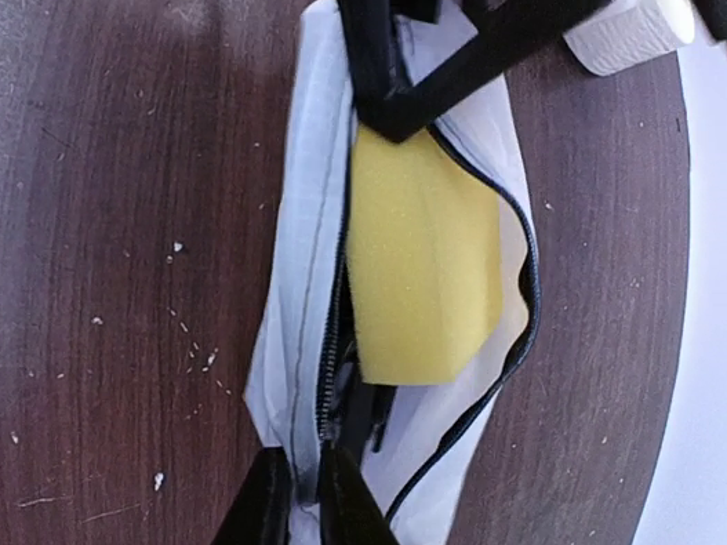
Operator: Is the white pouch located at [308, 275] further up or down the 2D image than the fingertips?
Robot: up
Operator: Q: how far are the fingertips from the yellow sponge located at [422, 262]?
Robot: approx. 5.6 cm
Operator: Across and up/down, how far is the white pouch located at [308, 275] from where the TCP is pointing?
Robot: right: 0.1 cm, up: 3.7 cm
